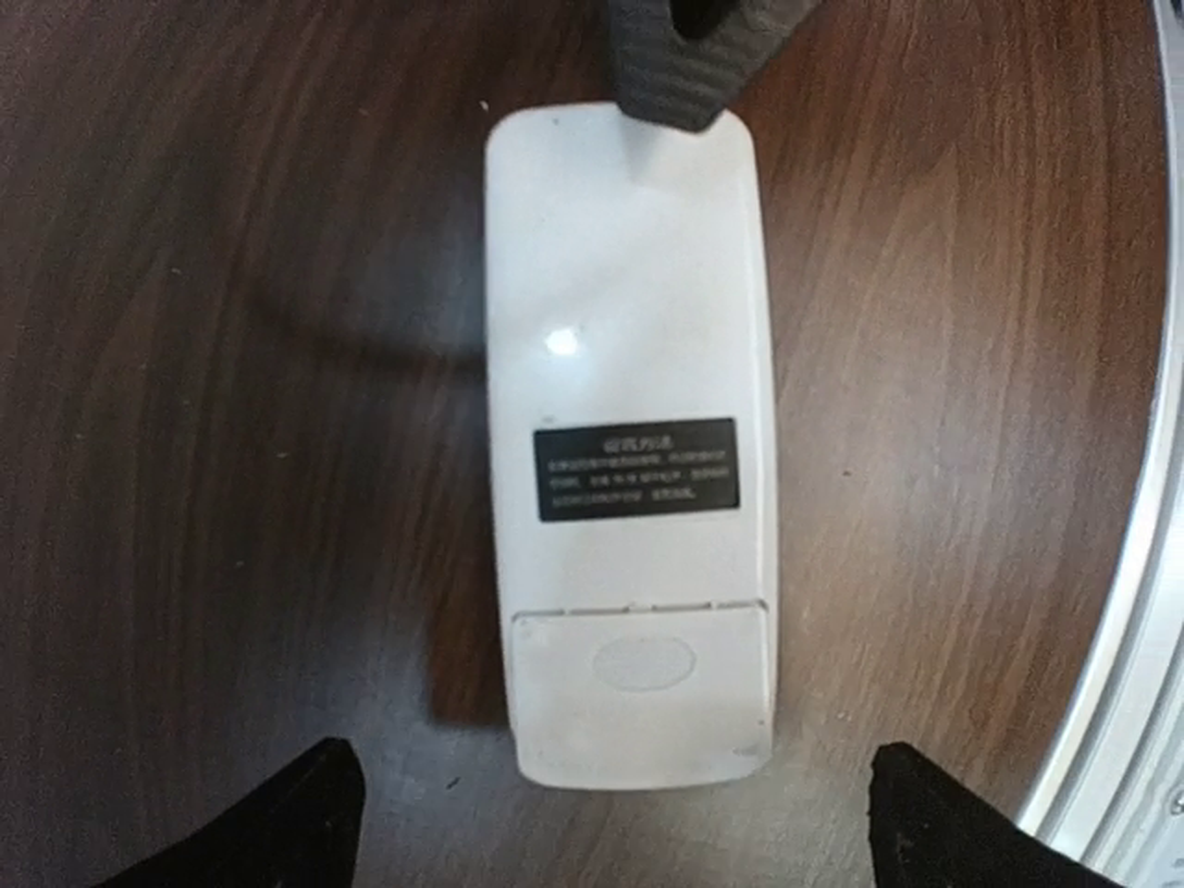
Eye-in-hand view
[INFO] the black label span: 4 cm
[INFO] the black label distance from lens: 11 cm
